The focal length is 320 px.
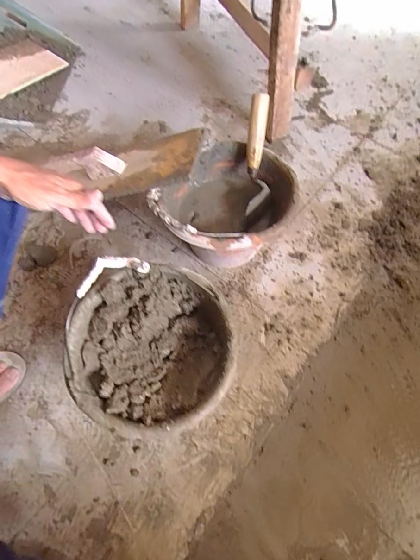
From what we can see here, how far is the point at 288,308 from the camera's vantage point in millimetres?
673

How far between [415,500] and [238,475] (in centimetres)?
29.1

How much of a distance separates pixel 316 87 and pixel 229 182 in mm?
567

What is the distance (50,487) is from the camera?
0.544 metres

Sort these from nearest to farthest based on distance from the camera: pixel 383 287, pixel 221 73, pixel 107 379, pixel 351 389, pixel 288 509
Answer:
1. pixel 107 379
2. pixel 288 509
3. pixel 351 389
4. pixel 383 287
5. pixel 221 73

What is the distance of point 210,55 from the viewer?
104.6 cm

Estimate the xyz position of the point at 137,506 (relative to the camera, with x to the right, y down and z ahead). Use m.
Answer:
(-0.117, 0.367, 0.530)

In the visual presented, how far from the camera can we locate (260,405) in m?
0.590

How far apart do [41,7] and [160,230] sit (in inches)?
40.21

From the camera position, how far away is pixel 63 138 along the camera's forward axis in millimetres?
851

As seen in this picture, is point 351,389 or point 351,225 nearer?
point 351,389

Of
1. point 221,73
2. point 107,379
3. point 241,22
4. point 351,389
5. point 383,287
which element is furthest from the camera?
point 221,73

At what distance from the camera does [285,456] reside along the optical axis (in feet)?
1.827

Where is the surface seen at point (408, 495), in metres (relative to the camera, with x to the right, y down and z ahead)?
(0.328, 0.356, 0.523)

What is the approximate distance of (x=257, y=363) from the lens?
0.624 meters

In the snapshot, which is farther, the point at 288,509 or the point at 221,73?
the point at 221,73

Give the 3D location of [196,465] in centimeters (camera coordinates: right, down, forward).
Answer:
(-2.3, 31.5, 55.4)

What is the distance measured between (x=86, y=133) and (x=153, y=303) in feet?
1.953

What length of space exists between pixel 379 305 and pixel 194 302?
41.2 cm

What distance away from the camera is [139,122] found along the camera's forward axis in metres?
0.891

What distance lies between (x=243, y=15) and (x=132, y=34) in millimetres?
453

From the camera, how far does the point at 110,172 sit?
2.049 feet

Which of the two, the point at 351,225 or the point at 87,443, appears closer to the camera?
the point at 87,443
